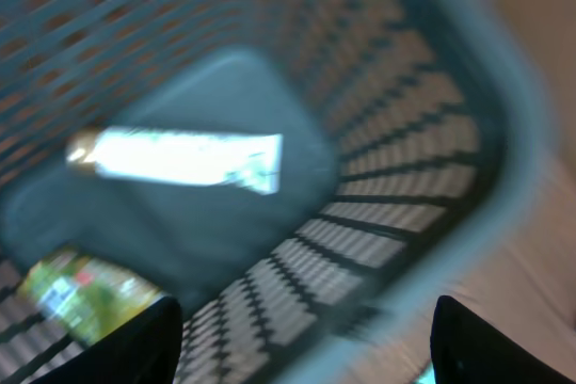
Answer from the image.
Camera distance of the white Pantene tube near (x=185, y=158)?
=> About 366 millimetres.
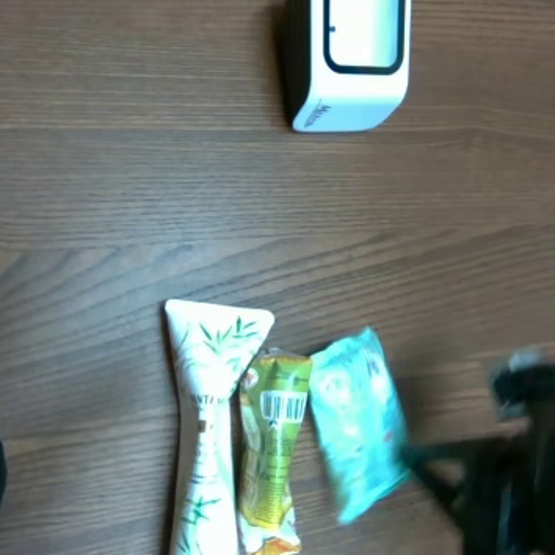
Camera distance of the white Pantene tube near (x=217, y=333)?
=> About 365 millimetres.
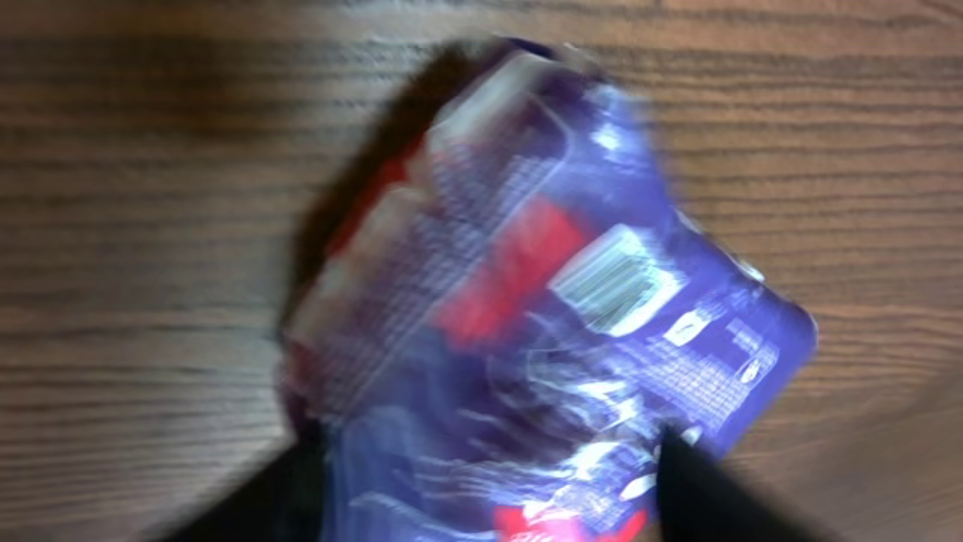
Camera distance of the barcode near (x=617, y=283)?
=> About 101 millimetres.
